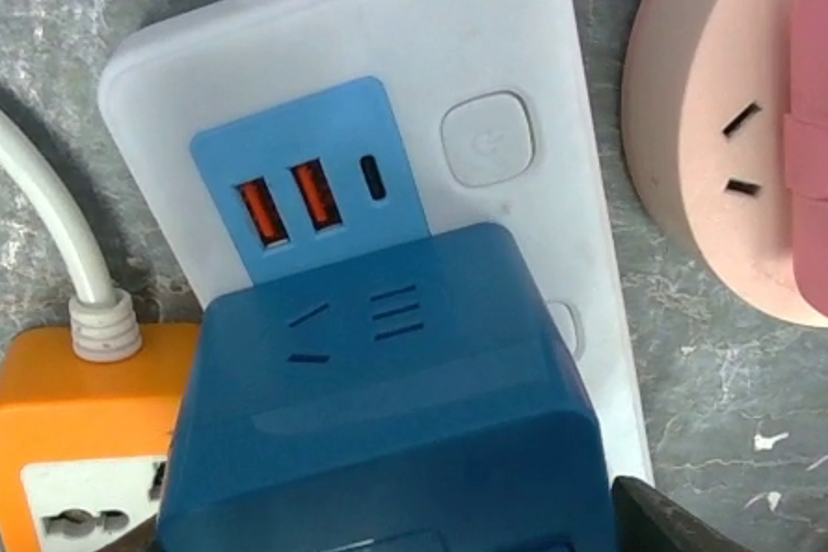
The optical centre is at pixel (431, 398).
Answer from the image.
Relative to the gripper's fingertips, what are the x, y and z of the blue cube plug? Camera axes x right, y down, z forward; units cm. (-0.4, -0.1, -4.1)
